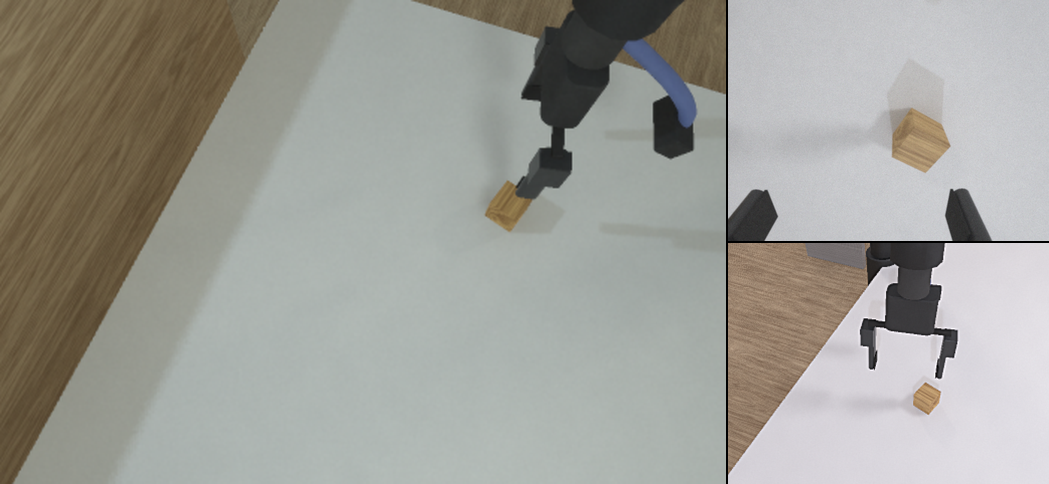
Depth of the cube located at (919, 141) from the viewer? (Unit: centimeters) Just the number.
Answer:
15.3
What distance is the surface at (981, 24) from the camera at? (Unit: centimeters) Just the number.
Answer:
14.1
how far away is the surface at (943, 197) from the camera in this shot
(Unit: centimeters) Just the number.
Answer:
23.5
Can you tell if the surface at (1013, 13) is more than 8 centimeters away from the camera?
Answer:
Yes
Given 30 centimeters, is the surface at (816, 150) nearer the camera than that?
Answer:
Yes
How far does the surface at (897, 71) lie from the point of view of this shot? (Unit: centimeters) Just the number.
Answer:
16.0
